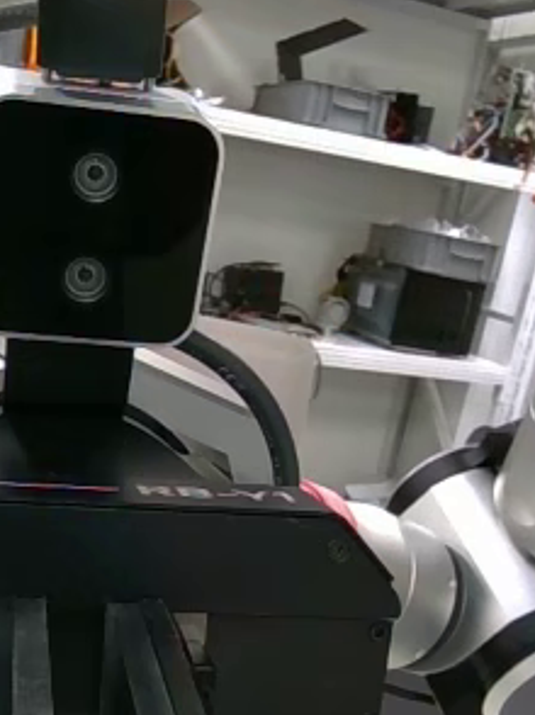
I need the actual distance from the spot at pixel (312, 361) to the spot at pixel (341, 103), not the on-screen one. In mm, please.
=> 1123 millimetres
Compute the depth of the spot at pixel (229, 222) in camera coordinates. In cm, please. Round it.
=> 327 centimetres
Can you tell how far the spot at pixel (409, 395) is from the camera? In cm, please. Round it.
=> 367 centimetres
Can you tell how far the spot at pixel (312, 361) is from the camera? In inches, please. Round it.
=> 83 inches
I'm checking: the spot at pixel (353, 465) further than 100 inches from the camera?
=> Yes
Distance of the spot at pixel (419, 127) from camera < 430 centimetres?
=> Yes
